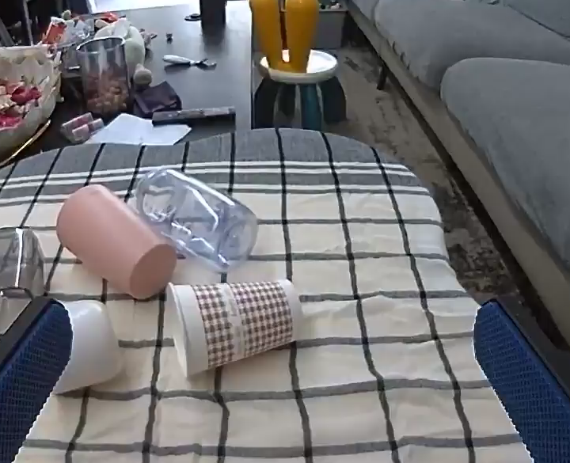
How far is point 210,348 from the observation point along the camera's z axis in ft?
1.108

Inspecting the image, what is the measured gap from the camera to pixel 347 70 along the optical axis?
2122 mm

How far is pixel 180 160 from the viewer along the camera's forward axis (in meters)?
0.607

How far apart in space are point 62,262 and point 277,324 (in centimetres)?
24.5

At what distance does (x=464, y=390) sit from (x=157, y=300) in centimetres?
27.3

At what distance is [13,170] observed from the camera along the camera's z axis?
1.946 ft

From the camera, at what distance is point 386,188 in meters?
0.554

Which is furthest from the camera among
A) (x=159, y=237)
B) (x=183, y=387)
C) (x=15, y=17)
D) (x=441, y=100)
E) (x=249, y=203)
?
(x=15, y=17)

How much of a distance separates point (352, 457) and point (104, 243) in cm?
27.0

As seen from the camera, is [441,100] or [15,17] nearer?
[441,100]

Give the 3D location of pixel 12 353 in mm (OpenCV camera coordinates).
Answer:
(-53, 26, 83)

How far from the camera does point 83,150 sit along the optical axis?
629 millimetres

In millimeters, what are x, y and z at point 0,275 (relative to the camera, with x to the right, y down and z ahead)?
(-242, 45, 367)

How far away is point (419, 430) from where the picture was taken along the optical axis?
0.326 metres

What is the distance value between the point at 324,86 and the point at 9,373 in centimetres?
164.8

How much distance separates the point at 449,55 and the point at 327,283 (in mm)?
1034

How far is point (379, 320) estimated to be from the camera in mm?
410

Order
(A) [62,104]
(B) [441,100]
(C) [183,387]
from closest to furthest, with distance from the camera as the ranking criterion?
1. (C) [183,387]
2. (A) [62,104]
3. (B) [441,100]

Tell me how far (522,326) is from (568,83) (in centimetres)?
117.9

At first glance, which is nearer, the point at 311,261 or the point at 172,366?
the point at 172,366

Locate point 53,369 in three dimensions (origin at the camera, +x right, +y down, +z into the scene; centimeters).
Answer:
(-5.1, 3.2, 9.8)

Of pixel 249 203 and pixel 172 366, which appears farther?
pixel 249 203

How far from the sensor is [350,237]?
492 mm
